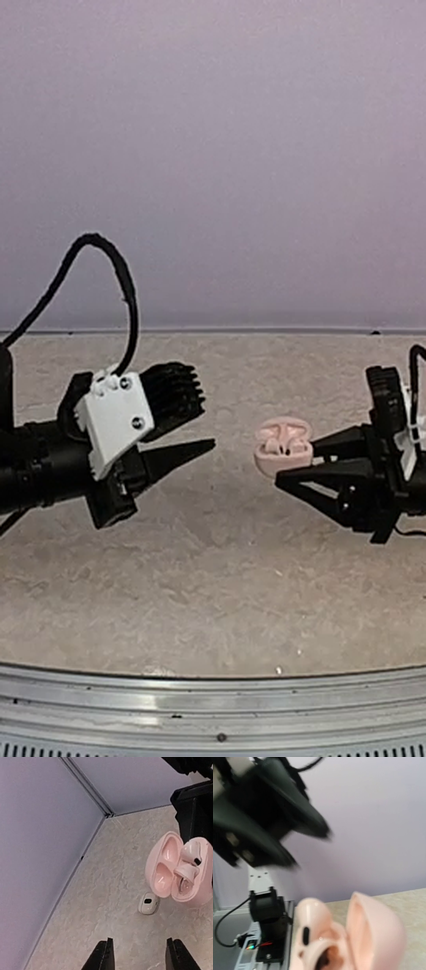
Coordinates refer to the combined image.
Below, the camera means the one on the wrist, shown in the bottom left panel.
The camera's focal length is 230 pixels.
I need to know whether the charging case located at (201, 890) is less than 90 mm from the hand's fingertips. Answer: Yes.
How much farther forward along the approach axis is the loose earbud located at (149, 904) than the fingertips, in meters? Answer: 0.331 m.
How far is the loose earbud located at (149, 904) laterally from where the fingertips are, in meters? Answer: 0.030 m to the right.
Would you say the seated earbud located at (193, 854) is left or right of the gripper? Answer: Right.
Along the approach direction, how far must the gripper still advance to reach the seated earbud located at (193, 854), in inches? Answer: 2.7 in.
